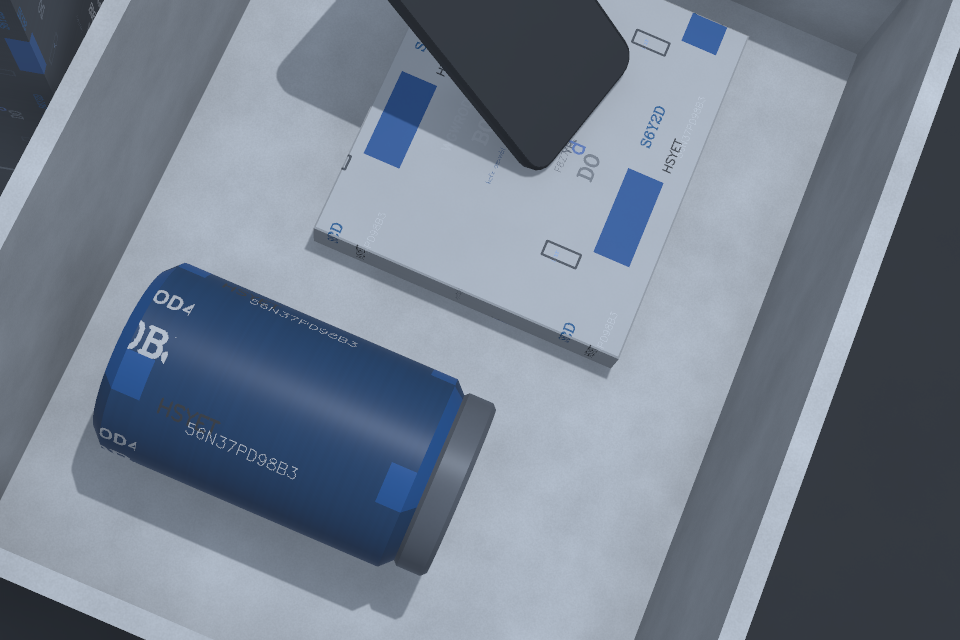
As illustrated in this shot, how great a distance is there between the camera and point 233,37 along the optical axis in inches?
29.77

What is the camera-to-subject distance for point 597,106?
0.741 meters

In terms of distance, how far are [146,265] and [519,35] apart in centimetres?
20.0

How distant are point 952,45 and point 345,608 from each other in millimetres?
348

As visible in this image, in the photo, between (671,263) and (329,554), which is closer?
(329,554)

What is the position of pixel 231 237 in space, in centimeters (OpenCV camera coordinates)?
(-11.5, -3.8, 73.3)

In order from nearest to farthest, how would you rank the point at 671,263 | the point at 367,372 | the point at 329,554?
the point at 367,372 < the point at 329,554 < the point at 671,263

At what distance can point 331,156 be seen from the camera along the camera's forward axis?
2.450 feet

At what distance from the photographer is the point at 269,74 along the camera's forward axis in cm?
75.4

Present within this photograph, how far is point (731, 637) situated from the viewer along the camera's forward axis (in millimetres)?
544

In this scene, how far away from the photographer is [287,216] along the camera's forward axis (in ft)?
2.421

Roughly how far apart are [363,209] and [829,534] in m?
0.262

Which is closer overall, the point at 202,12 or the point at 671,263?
the point at 202,12

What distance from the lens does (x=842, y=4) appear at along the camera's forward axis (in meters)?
0.747

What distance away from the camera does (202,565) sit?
697 millimetres

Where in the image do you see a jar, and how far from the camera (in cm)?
(290, 418), 63.0 cm

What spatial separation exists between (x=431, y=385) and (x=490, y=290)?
80 mm

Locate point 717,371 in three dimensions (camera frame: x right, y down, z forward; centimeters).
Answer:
(11.1, 2.4, 74.0)
